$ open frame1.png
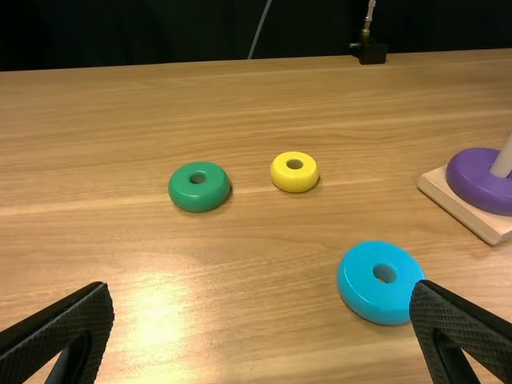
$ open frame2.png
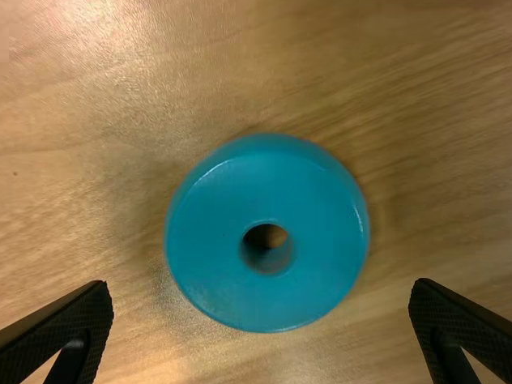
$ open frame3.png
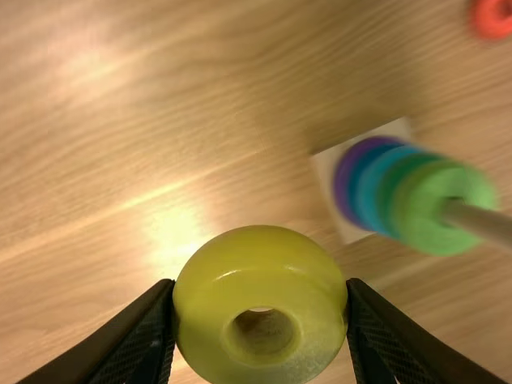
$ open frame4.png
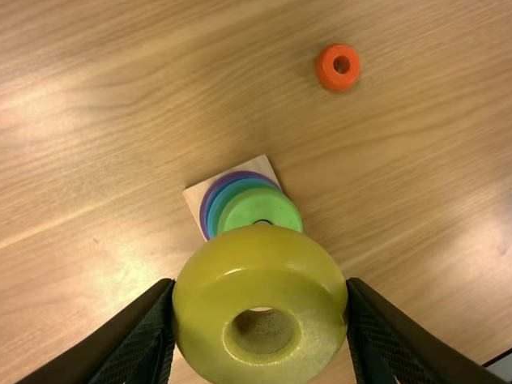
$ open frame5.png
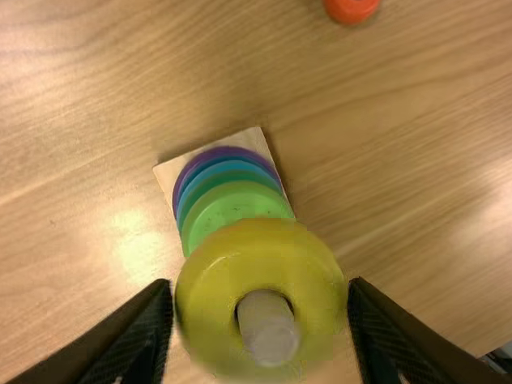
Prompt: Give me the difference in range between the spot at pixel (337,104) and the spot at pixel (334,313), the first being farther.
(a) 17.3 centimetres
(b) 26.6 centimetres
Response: a

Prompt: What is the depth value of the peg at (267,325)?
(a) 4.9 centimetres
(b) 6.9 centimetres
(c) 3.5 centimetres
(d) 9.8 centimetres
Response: b

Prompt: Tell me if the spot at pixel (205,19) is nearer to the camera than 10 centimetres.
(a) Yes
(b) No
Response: b

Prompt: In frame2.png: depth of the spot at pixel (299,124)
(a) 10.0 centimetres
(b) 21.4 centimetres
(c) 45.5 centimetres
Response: a

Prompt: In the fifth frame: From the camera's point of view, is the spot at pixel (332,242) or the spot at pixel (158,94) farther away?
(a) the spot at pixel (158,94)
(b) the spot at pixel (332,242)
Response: b

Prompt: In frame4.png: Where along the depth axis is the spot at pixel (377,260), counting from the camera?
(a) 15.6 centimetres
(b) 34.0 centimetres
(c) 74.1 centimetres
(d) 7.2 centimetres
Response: b

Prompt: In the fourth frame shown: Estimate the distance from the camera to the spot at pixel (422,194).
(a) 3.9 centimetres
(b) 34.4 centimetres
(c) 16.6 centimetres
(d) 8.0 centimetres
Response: b

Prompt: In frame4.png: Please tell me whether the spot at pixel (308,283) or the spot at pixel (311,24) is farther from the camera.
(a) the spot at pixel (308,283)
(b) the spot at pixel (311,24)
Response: b

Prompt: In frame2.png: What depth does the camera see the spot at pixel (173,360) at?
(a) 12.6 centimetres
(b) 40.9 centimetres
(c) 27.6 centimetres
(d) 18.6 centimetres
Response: a

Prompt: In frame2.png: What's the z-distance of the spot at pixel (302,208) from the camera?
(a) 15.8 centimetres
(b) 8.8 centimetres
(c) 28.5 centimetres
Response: b

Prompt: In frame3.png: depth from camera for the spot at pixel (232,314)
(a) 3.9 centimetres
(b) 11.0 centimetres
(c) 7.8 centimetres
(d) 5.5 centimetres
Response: c

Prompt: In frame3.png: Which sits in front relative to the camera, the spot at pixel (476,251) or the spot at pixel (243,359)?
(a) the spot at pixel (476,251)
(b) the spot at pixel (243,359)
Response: b

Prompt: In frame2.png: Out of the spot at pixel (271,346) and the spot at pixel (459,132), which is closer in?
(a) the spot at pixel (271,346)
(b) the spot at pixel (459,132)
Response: b

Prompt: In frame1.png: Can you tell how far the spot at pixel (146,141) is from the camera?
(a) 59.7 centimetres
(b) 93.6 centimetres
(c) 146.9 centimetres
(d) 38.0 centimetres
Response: d

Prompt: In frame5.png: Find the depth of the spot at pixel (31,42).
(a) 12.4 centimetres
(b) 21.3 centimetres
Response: b

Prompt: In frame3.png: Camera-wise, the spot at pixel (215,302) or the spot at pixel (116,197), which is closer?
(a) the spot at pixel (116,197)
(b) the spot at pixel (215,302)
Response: b

